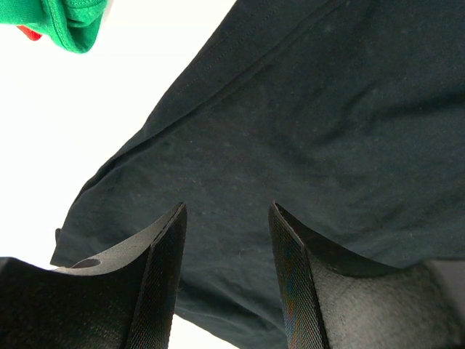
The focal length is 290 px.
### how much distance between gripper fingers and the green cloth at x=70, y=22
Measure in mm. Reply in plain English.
Distance from the fingertips to the green cloth at x=70, y=22: 129 millimeters.

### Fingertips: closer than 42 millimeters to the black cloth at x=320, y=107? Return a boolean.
False

